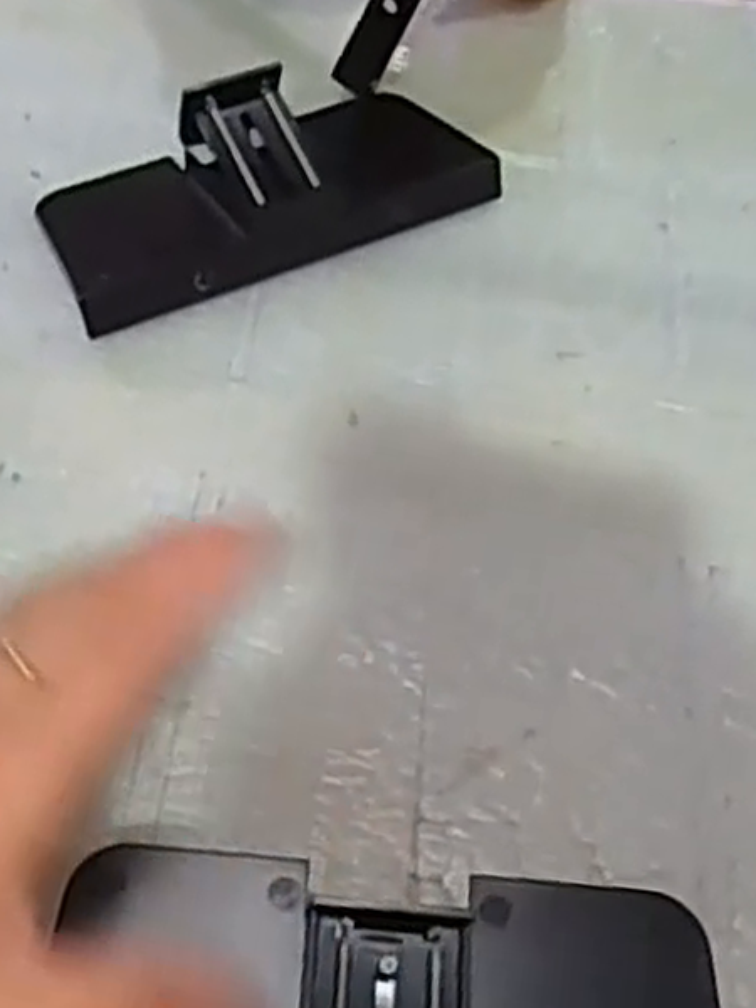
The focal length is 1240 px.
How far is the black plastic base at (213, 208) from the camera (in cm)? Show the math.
Opposite edges: (74, 298), (491, 151)
Physical size ≈ 16.0 cm
Size in pixels = sqrt((491 - 74)^2 + (298 - 151)^2) = 442 px
Distance from the camera = focal length * physical size / size in pixels = 1240 * 16.0 / 442 = 44.9 cm
